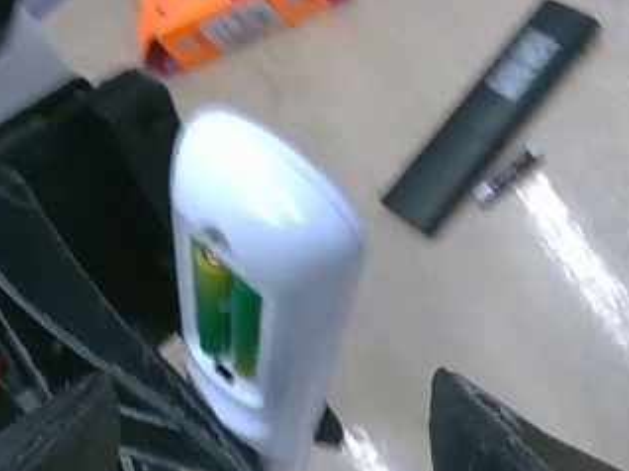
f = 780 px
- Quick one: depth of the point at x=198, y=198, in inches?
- 5.9 in
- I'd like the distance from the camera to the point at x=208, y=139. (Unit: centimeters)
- 14.9 cm
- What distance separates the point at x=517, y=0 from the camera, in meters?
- 0.485 m
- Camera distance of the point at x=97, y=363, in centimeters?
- 21.0 cm
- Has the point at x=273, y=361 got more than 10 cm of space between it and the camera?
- yes
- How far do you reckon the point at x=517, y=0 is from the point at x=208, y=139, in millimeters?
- 385 mm
